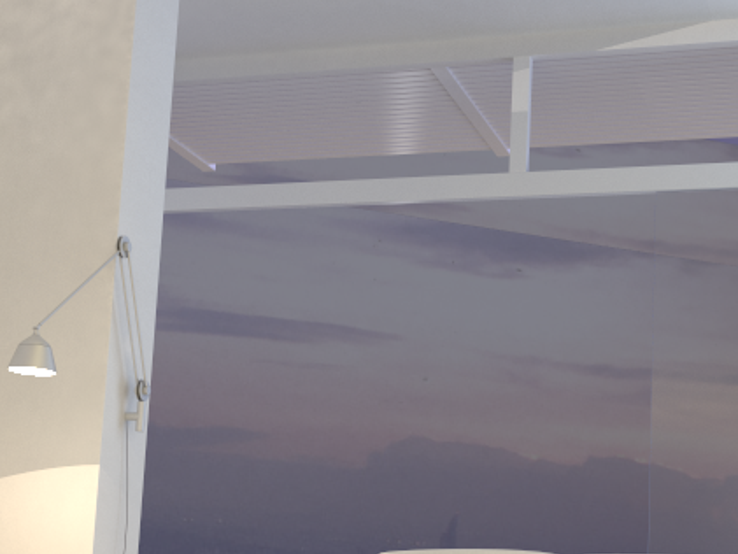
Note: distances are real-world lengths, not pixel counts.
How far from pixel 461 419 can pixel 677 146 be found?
3.70 meters

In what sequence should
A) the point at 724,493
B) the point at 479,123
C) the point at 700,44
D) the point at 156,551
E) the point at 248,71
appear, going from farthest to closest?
the point at 156,551 > the point at 479,123 > the point at 248,71 > the point at 700,44 > the point at 724,493

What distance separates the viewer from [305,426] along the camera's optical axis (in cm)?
1240

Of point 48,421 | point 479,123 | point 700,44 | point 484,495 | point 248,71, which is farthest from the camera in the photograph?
point 484,495

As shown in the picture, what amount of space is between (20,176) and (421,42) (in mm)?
3035

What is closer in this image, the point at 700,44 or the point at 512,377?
the point at 700,44

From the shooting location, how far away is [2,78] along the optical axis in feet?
19.0

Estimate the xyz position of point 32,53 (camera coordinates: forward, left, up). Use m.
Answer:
(5.77, 1.25, 0.83)

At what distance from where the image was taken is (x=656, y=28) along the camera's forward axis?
7.77 metres

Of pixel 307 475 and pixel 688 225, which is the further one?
pixel 307 475

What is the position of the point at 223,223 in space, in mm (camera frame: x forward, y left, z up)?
(12461, 1168, 426)

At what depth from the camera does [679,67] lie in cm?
808

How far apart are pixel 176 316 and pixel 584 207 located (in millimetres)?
4165

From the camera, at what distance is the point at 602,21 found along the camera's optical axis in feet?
25.5

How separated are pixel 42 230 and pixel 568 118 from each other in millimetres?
4149

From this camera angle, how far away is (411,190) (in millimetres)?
7981

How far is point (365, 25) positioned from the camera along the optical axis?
26.0 ft

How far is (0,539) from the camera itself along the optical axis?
5.36m

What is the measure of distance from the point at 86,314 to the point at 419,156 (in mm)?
8477

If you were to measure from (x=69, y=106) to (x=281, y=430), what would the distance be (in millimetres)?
6902

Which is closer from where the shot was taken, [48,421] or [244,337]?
[48,421]

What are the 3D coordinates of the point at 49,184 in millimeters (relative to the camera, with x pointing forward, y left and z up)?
(5623, 1157, 333)

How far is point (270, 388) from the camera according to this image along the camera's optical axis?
12.3 m
